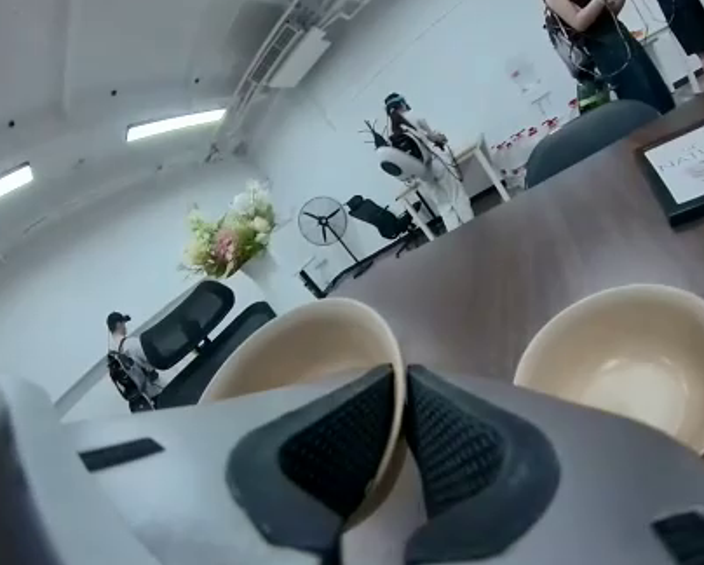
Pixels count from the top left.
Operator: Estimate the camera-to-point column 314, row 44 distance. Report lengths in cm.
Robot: 228
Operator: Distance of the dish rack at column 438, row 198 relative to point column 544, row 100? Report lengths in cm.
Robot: dish rack not visible
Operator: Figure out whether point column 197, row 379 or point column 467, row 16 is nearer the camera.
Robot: point column 197, row 379
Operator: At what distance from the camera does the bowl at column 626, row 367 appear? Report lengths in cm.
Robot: 11
